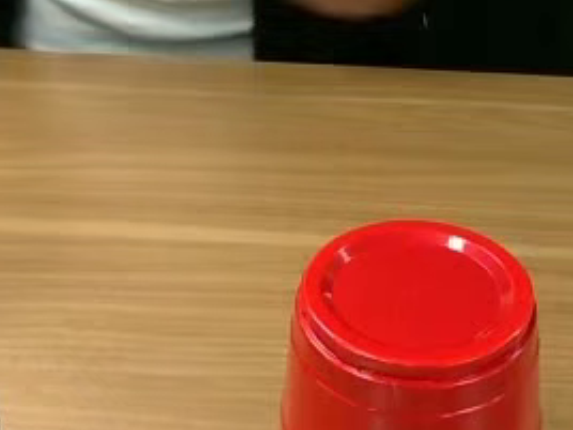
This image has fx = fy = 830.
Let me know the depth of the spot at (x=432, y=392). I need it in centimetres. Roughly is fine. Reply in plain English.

The depth is 19 centimetres.

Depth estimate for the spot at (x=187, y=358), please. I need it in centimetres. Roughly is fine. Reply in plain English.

Somewhere near 37 centimetres.

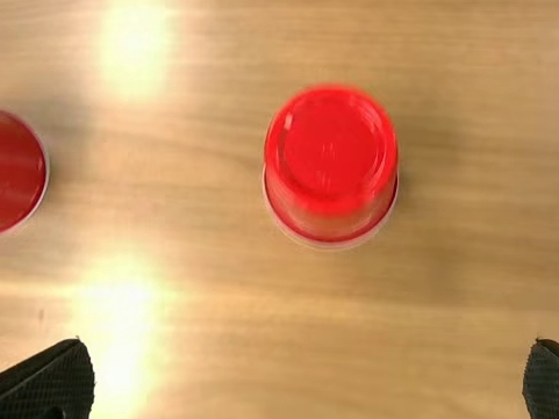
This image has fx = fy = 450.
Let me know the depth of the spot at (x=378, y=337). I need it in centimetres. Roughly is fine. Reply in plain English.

The depth is 31 centimetres.

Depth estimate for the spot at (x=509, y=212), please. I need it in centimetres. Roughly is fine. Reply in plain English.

Somewhere near 31 centimetres.

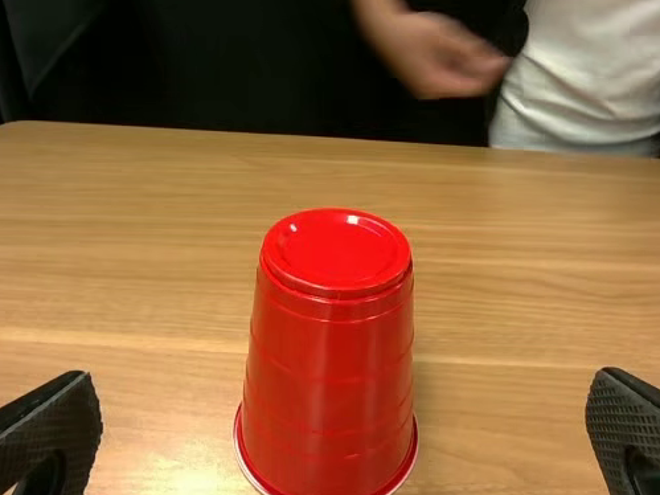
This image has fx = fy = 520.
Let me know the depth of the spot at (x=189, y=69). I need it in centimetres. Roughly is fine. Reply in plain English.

The depth is 65 centimetres.

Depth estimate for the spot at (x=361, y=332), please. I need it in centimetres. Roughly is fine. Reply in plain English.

Somewhere near 20 centimetres.

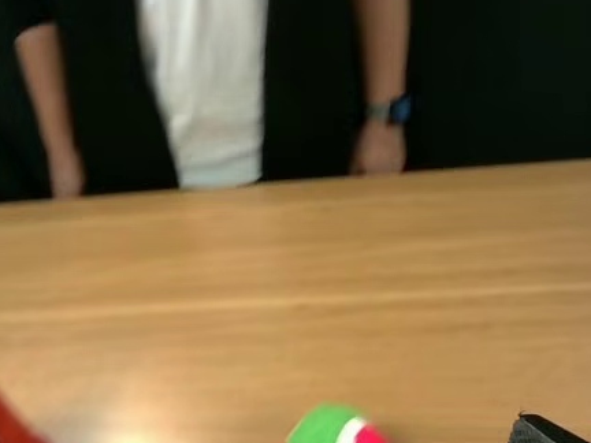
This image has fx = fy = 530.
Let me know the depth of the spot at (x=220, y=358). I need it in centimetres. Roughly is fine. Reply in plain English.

The depth is 45 centimetres.

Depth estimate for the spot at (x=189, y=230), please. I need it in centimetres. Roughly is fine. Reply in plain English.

Somewhere near 62 centimetres.

